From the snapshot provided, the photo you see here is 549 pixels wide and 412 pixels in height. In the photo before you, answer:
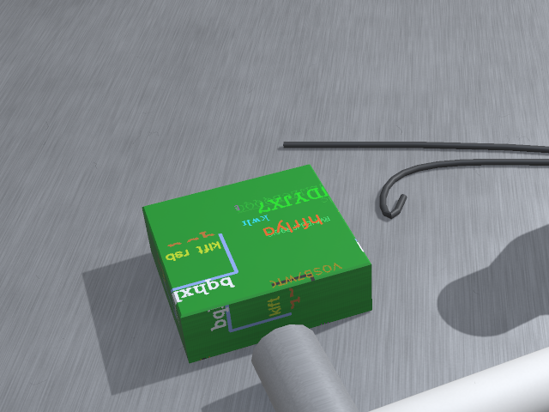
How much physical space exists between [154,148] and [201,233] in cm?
11.2

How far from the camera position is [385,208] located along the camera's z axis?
0.441 metres

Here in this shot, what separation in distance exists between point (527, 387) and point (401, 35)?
0.297 meters

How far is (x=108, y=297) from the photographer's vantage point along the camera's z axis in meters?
0.413

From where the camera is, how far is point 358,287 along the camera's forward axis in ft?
1.256

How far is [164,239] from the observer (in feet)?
1.303

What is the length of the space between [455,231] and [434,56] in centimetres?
15.7

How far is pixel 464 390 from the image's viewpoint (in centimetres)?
32.7

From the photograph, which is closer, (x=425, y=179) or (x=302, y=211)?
(x=302, y=211)

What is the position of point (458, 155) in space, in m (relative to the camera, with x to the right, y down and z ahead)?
(0.093, -0.025, 0.474)

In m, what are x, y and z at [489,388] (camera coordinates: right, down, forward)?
(0.075, 0.063, 0.326)

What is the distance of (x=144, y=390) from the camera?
0.370 meters

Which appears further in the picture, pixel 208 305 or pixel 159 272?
pixel 159 272

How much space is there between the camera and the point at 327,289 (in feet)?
1.240

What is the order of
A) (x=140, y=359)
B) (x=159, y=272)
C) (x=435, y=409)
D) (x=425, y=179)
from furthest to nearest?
(x=425, y=179) → (x=159, y=272) → (x=140, y=359) → (x=435, y=409)

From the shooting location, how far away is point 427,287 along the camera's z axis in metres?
0.403

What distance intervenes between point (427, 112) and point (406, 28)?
9.3 cm

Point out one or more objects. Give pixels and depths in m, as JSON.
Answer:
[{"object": "box", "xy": [256, 261], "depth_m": 0.383}]
